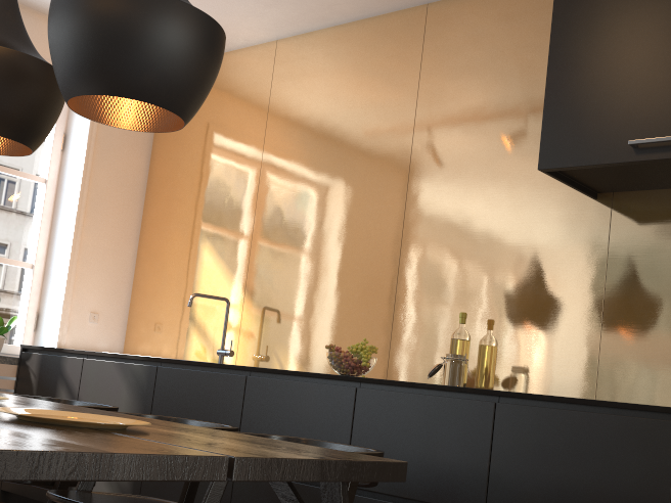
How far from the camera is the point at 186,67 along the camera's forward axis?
6.82 feet

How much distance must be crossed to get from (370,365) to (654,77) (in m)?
1.58

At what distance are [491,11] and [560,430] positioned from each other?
2214 mm

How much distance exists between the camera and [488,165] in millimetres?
4130

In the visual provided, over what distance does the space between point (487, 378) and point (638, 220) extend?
93 centimetres

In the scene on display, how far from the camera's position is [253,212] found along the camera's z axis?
16.9ft

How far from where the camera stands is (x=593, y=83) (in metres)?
3.31

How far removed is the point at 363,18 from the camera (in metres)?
4.85

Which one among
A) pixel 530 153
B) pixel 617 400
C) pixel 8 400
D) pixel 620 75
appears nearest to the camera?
pixel 8 400

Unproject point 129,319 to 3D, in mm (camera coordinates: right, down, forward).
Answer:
(-1299, 432, 5734)

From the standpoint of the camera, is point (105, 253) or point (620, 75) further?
point (105, 253)

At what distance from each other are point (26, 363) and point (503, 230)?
281cm

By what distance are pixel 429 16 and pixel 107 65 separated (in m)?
2.81

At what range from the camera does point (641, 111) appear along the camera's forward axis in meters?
3.16

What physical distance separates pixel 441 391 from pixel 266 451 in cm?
145

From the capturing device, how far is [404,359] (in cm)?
423

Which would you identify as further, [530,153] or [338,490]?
[530,153]

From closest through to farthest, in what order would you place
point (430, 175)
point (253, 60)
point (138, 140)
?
point (430, 175) < point (253, 60) < point (138, 140)

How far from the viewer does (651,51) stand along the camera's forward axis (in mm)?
3184

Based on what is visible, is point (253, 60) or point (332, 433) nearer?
point (332, 433)

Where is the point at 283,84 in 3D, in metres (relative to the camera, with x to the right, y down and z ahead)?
(-0.29, -0.94, 5.18)

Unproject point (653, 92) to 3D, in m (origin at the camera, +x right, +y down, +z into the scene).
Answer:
(1.10, -0.55, 3.15)

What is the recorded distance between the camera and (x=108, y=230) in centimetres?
566
